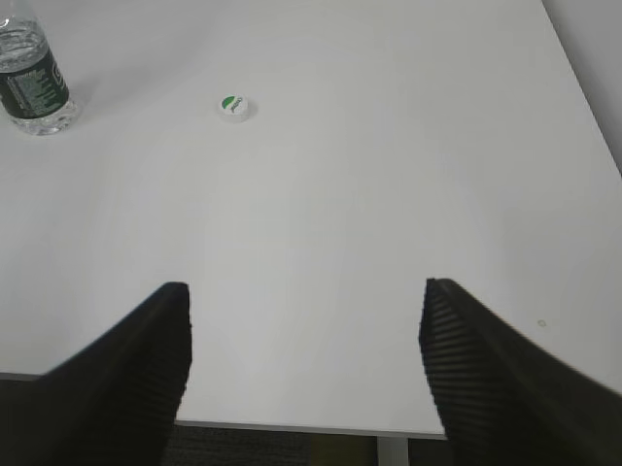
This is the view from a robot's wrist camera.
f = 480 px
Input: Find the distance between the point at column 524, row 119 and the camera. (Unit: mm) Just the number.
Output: 448
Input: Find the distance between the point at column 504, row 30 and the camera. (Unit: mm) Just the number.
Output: 529
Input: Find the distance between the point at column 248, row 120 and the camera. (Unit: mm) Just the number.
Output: 438
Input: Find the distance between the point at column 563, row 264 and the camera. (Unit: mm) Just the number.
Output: 359
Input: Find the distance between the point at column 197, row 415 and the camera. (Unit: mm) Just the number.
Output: 292
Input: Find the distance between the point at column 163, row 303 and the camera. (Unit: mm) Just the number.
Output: 103
